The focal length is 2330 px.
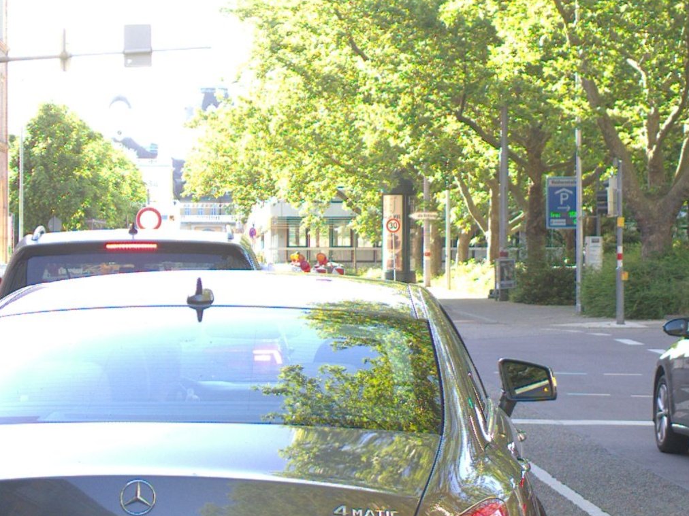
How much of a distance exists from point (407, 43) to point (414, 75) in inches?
283

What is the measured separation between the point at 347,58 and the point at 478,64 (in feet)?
28.4

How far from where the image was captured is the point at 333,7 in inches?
2802

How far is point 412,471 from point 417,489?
0.22ft

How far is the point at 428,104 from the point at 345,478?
74.4 m

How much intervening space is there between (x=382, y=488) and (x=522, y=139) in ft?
247

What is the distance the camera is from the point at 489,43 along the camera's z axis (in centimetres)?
6589

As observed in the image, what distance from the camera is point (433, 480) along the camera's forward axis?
16.8 feet

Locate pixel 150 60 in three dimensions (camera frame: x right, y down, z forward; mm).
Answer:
(-3991, -4049, 47875)

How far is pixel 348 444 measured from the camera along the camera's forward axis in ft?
17.1

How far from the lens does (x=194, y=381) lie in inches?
295

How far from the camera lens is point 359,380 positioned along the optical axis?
5982mm

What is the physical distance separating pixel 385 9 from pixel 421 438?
6643 centimetres

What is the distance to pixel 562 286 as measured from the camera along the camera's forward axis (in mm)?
67439

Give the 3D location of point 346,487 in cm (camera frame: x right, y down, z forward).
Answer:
(0, 50, 511)

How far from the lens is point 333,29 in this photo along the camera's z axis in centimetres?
7193

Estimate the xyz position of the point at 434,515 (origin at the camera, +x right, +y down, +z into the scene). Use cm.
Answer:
(20, 57, 516)

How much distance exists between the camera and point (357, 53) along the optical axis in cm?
7323
